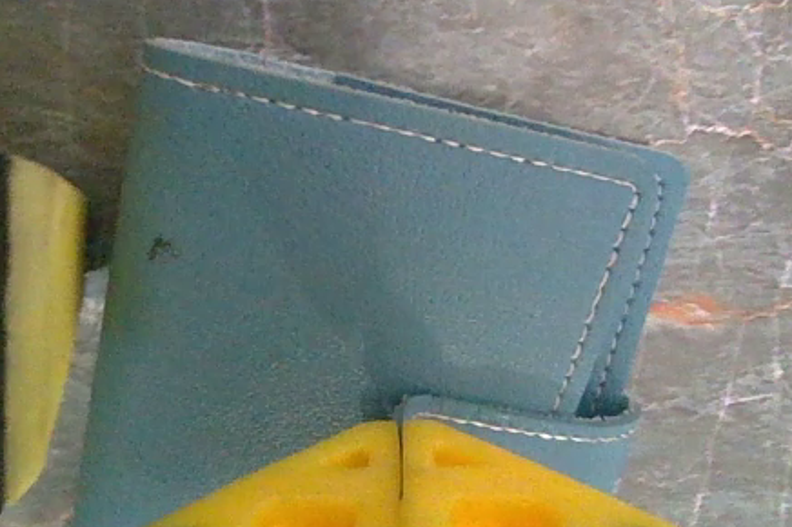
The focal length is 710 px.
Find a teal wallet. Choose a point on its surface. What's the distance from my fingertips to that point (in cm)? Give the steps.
Where the fingertips would meet: pixel (406, 455), depth ~ 9.3 cm
Teal wallet: pixel (346, 249), depth ~ 9.1 cm
Forward = object depth - fingertip depth = 9.1 - 9.3 = -0.2 cm
Right of the fingertips ~ -0.8 cm
Down from the fingertips ~ -2.7 cm
Distance = sqrt(forward**2 + right**2 + down**2) = sqrt((-0.2)**2 + (-0.8)**2 + (-2.7)**2) = 2.8 cm
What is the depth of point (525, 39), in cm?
10.6
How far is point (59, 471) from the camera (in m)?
0.12
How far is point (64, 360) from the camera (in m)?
0.08
